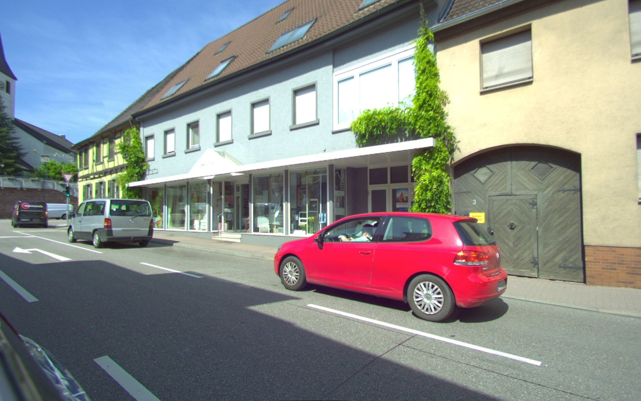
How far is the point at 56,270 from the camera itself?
25.8 ft

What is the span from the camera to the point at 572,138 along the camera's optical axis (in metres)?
6.87

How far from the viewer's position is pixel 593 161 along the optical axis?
6671mm

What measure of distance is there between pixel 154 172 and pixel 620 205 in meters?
19.3

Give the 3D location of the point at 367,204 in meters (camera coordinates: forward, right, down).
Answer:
(11.84, 1.84, 0.17)

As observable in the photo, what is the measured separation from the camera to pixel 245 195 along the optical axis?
1702 cm

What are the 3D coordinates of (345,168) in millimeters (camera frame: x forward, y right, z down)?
(11952, 1059, -1077)

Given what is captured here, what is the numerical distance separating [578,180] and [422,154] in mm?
3302

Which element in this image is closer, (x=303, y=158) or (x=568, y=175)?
(x=568, y=175)

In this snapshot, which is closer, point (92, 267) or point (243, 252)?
point (92, 267)

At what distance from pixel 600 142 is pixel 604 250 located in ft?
6.79

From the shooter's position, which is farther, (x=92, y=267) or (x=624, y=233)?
(x=92, y=267)

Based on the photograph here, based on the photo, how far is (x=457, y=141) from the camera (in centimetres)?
841

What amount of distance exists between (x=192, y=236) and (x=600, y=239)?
15208 mm

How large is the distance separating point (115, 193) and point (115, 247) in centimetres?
1341

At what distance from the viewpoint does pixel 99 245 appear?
12.0m

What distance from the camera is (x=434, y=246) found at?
4501 mm

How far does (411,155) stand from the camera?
9484 mm

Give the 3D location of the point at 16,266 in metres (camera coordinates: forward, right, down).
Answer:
(8.61, -7.73, 1.67)

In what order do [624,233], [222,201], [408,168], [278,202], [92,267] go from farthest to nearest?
1. [222,201]
2. [278,202]
3. [408,168]
4. [92,267]
5. [624,233]

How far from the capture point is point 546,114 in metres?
7.17

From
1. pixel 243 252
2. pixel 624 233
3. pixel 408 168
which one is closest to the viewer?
pixel 624 233

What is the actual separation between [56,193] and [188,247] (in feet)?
150
